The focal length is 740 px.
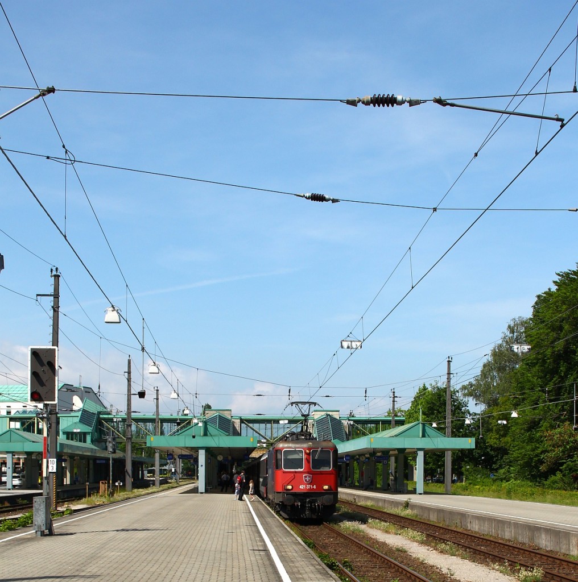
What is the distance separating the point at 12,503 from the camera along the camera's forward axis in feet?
109

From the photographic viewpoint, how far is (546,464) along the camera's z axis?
49.7 meters

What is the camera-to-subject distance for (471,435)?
261 ft

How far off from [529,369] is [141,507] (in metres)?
35.8

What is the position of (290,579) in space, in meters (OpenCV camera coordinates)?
(0.03, 4.25, 10.94)

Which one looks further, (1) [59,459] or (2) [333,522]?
(1) [59,459]

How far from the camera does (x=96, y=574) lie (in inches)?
434

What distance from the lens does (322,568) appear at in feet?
40.2

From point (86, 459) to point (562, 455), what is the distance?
37.0 m

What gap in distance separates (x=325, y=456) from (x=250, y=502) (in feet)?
38.5

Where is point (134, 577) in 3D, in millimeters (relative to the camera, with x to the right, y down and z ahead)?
(-2263, 4206, 10898)

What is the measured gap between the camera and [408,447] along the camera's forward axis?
40.3 meters

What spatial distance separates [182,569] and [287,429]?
6282 centimetres

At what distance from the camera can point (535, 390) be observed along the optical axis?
177 ft

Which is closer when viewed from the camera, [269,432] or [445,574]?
[445,574]

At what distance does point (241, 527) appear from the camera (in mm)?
20375

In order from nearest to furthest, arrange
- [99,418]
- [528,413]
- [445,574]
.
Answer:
1. [445,574]
2. [528,413]
3. [99,418]

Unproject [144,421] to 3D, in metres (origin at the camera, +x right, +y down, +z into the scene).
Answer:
(-15.20, 13.70, 78.06)

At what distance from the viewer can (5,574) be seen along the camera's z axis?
36.2 ft

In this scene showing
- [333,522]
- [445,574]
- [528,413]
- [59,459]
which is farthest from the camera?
[528,413]

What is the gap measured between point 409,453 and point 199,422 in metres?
14.1

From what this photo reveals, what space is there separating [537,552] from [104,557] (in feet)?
30.1

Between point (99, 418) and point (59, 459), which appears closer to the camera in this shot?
point (59, 459)
